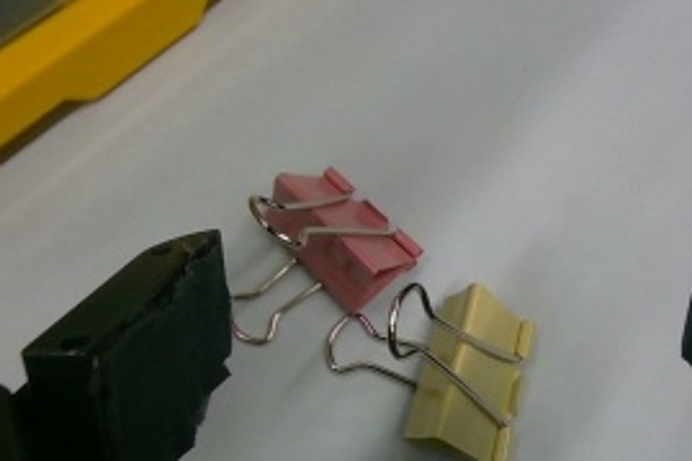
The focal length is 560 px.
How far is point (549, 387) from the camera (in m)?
0.16
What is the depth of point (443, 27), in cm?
21.9
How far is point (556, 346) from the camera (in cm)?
16.6
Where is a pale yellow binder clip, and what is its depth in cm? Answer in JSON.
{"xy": [477, 351], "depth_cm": 14.5}
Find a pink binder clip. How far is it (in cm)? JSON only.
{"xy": [340, 238], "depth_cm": 15.3}
